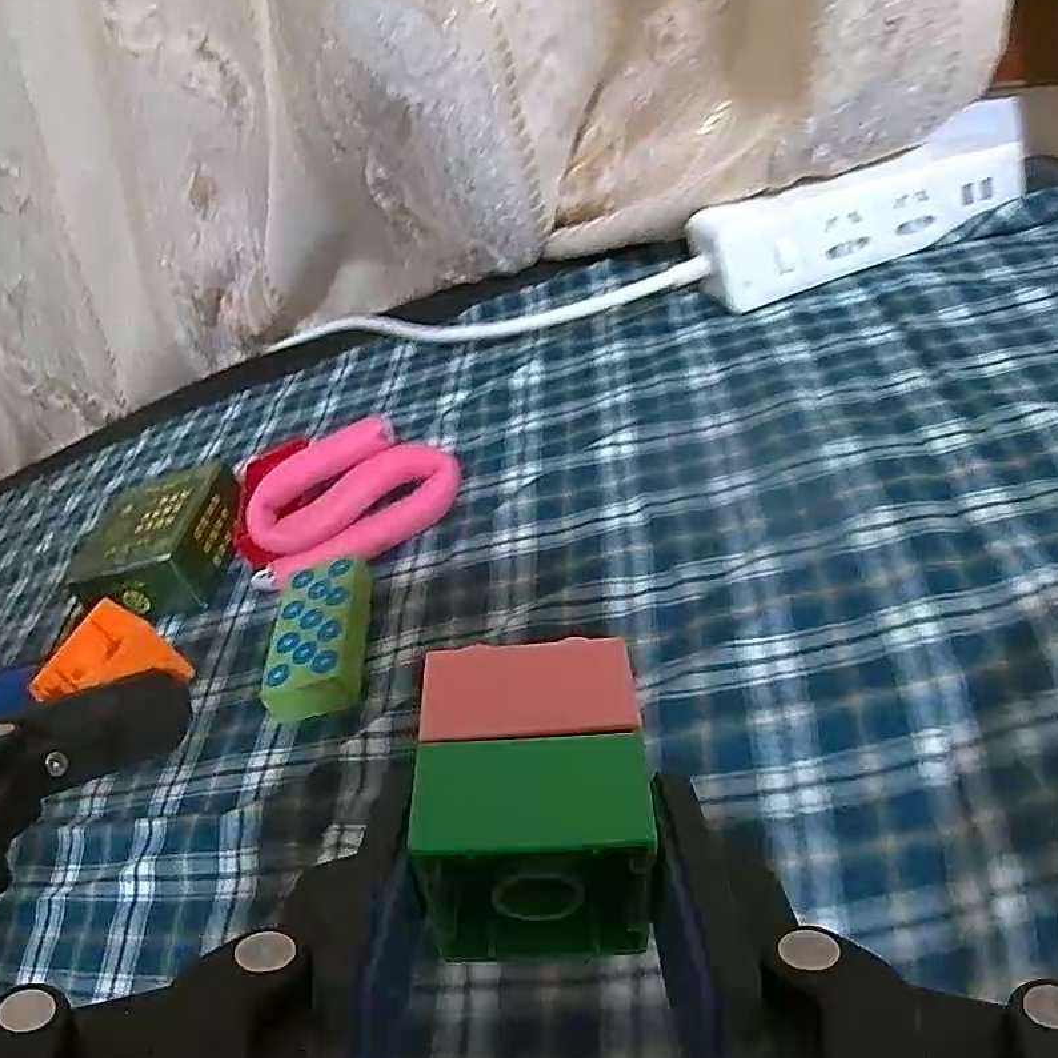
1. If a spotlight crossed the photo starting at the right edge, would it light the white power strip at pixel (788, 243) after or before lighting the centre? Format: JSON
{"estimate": "before"}
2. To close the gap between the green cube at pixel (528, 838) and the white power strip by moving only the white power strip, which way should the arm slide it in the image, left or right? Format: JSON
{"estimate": "left"}
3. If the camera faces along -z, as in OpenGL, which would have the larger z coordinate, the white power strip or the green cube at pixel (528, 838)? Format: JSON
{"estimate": "the green cube"}
